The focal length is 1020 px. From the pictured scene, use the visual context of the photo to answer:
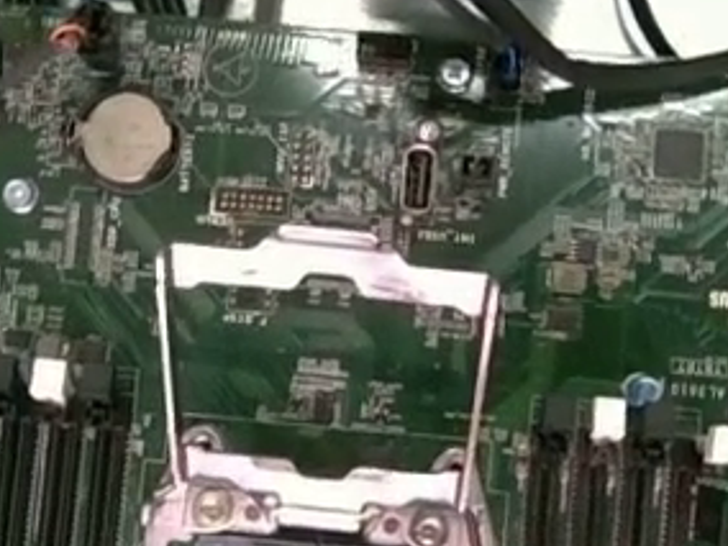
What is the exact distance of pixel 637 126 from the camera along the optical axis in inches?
8.97

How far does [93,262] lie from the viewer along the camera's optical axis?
0.23 meters

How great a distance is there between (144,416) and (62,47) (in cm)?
8.6

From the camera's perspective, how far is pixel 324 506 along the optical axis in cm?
21.2

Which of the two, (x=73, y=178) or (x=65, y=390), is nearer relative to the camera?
(x=65, y=390)

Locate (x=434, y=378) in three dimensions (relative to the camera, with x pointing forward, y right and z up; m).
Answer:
(0.223, 0.016, -0.023)

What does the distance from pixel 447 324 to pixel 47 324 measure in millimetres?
89

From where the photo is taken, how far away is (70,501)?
220 mm

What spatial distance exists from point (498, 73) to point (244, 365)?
0.08m

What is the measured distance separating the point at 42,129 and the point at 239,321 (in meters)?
0.06

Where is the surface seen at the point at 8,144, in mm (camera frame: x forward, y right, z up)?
(233, -80, 29)

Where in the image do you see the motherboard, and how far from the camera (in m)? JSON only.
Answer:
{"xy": [719, 224], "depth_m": 0.225}

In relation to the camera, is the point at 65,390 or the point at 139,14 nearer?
the point at 65,390

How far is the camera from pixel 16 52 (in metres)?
0.24

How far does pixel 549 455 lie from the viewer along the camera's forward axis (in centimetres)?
21.3

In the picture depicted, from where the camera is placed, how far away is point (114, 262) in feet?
0.75

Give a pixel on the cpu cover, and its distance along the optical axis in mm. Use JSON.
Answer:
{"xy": [334, 275], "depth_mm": 224}

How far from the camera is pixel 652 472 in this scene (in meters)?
0.21
